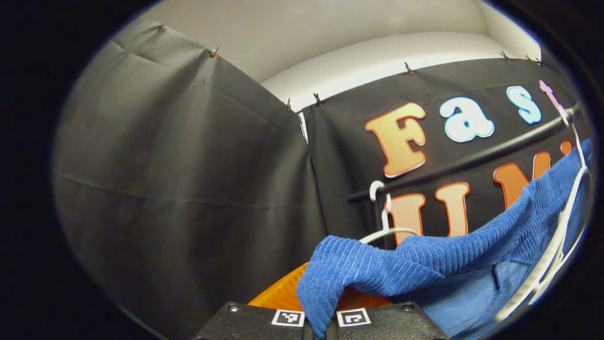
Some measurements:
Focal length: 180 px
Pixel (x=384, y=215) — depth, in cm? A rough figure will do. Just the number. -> 26
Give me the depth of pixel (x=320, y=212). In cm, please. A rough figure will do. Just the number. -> 76
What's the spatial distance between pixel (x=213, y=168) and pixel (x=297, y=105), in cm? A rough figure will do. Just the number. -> 82
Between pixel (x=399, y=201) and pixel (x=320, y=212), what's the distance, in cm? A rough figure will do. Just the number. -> 34
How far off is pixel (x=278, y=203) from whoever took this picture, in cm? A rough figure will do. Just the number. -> 58
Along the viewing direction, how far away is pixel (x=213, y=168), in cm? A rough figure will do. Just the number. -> 42
